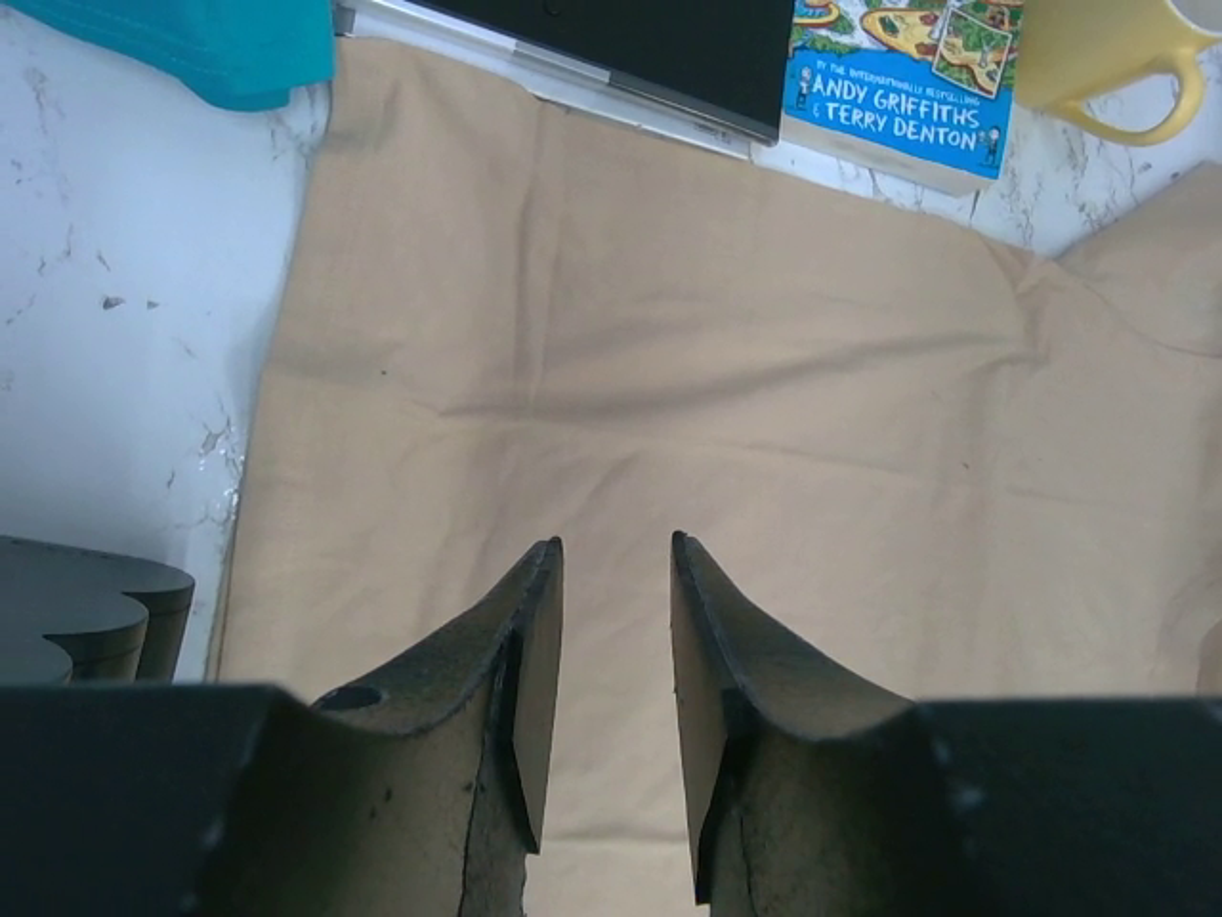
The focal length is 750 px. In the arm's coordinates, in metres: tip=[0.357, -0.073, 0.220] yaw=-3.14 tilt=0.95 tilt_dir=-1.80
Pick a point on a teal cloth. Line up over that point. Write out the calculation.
Teal cloth: at (239, 52)
Going straight down, the gripper lands at: (486, 515)
Gap right in the picture ≈ -0.098 m
Gap up in the picture ≈ 0.176 m
Picture right, in the arm's axes = (cos(yaw), sin(yaw)) = (cos(-3.14), sin(-3.14)) = (-1.000, -0.002)
Picture up, in the arm's axes = (-sin(yaw), cos(yaw)) = (0.002, -1.000)
Move = gap right · picture right + gap up · picture up = -0.098 · (-1.000, -0.002) + 0.176 · (0.002, -1.000) = (0.098, -0.176) m
Target = tip + move = (0.357, -0.073) + (0.098, -0.176) = (0.455, -0.249) m
Distance to move = √(0.098² + (-0.176)²) = 0.201 m
Lined up already (within 0.02 m)? 0.201 ≥ 0.02, so no
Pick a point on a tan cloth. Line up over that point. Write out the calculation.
Tan cloth: at (600, 335)
Going straight down, the gripper lands at: (486, 515)
Gap right in the picture ≈ 0.054 m
Gap up in the picture ≈ 0.086 m
Picture right, in the arm's axes = (cos(yaw), sin(yaw)) = (cos(-3.14), sin(-3.14)) = (-1.000, -0.002)
Picture up, in the arm's axes = (-sin(yaw), cos(yaw)) = (0.002, -1.000)
Move = gap right · picture right + gap up · picture up = 0.054 · (-1.000, -0.002) + 0.086 · (0.002, -1.000) = (-0.054, -0.086) m
Target = tip + move = (0.357, -0.073) + (-0.054, -0.086) = (0.303, -0.159) m
Distance to move = √((-0.054)² + (-0.086)²) = 0.102 m
Lined up already (within 0.02 m)? 0.102 ≥ 0.02, so no
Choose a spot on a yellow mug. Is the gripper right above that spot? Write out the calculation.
Yellow mug: at (1083, 48)
Going straight down, the gripper lands at: (486, 515)
Gap right in the picture ≈ 0.290 m
Gap up in the picture ≈ 0.233 m
Picture right, in the arm's axes = (cos(yaw), sin(yaw)) = (cos(-3.14), sin(-3.14)) = (-1.000, -0.002)
Picture up, in the arm's axes = (-sin(yaw), cos(yaw)) = (0.002, -1.000)
Move = gap right · picture right + gap up · picture up = 0.290 · (-1.000, -0.002) + 0.233 · (0.002, -1.000) = (-0.290, -0.234) m
Target = tip + move = (0.357, -0.073) + (-0.290, -0.234) = (0.067, -0.307) m
Distance to move = √((-0.290)² + (-0.234)²) = 0.373 m
Lined up (within 0.02 m)? 0.373 ≥ 0.02, so no
